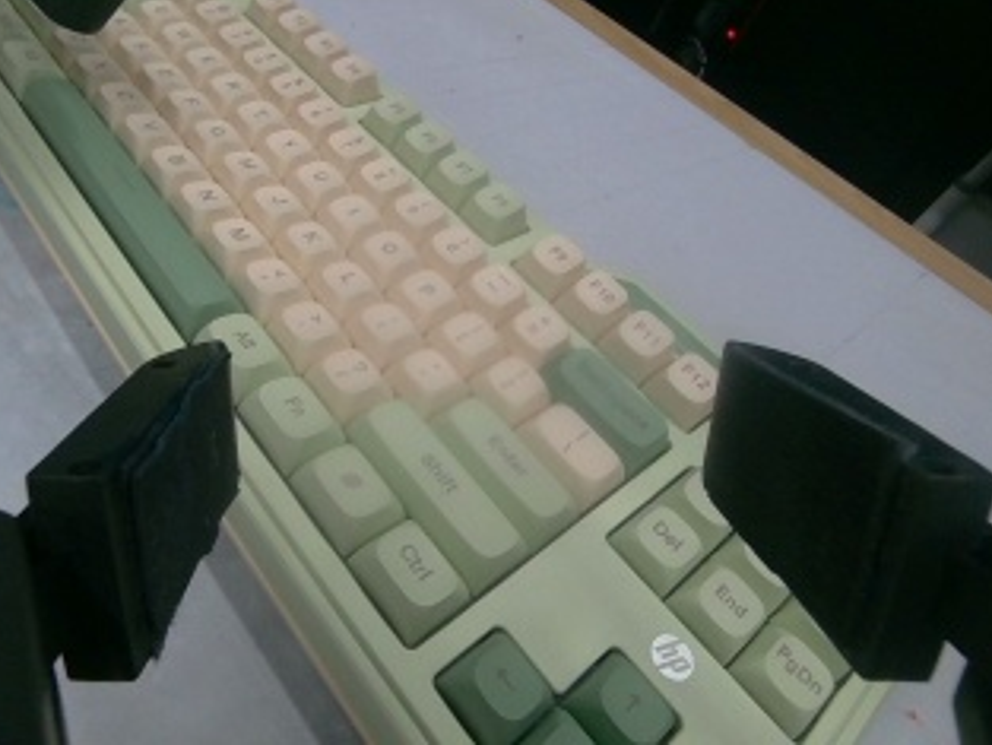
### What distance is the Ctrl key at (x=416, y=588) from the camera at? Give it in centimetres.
14.4

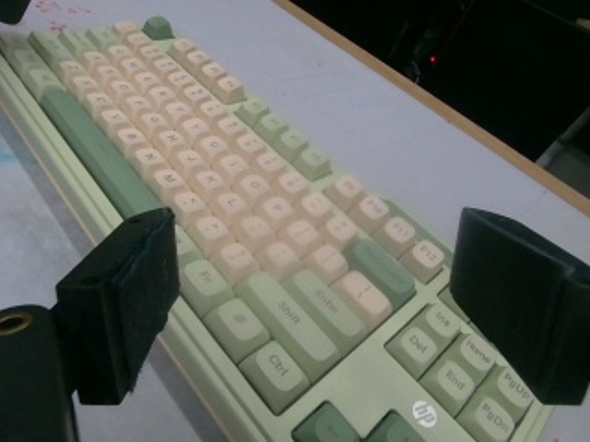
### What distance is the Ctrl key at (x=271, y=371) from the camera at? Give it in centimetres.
14.7

